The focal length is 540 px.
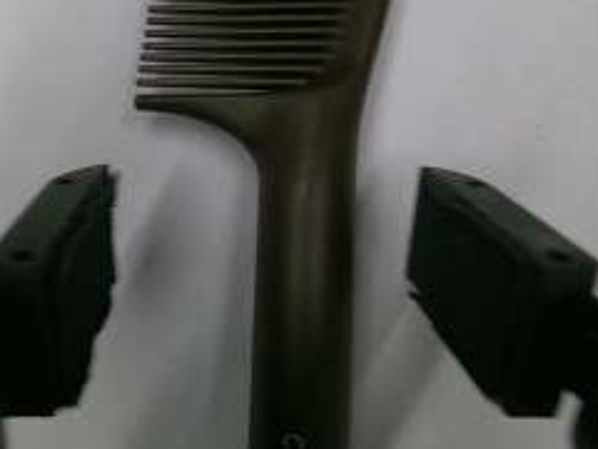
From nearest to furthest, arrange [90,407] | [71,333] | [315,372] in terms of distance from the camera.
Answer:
[71,333] → [315,372] → [90,407]

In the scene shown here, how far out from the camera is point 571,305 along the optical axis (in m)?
0.073

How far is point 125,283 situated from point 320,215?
47mm

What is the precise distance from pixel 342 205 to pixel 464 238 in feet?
0.071

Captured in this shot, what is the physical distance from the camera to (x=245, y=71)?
0.332ft

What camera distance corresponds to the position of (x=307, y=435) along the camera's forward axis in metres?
0.089

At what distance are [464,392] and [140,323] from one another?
7.0cm

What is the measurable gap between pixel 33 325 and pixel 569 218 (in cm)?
10.7

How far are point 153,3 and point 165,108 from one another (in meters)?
0.023

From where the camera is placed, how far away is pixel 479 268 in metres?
0.082

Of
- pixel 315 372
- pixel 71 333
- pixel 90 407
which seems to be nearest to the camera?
pixel 71 333

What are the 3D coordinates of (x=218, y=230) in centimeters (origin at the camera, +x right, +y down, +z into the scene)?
(-1.8, 0.1, 11.6)

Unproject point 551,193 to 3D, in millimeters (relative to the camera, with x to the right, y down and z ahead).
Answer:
(53, -7, 122)

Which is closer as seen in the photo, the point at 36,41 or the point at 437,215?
the point at 437,215

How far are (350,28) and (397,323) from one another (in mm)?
61

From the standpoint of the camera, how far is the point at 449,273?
90 millimetres

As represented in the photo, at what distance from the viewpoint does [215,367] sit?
4.53 inches

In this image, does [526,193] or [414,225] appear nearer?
[414,225]

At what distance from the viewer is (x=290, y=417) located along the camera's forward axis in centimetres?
9.0

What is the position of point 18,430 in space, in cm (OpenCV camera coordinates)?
(-6.1, 4.5, 11.1)

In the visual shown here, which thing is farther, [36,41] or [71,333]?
[36,41]

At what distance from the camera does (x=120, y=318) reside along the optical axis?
114 mm

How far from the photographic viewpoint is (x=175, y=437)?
0.114 meters
